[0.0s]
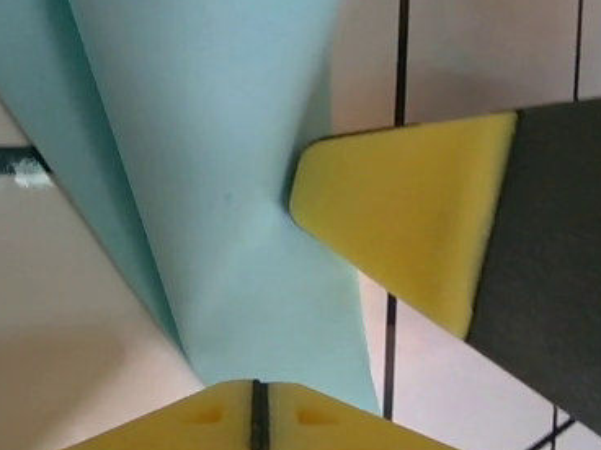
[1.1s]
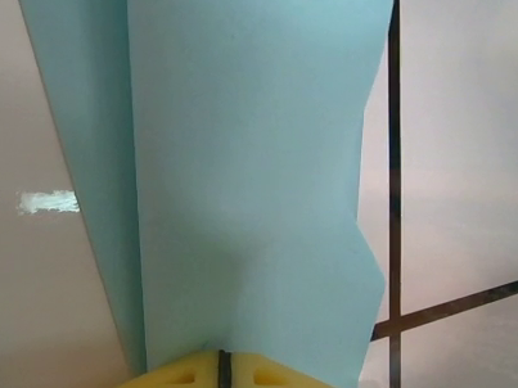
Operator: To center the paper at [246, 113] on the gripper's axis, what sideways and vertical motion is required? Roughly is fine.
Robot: right by 0.00 metres and up by 0.04 metres
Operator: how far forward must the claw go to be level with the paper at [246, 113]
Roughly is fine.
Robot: 0.02 metres
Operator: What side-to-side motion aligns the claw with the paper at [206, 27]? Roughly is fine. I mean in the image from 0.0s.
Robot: left by 0.01 metres
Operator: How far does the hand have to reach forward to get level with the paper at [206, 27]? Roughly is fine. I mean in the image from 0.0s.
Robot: 0.03 metres
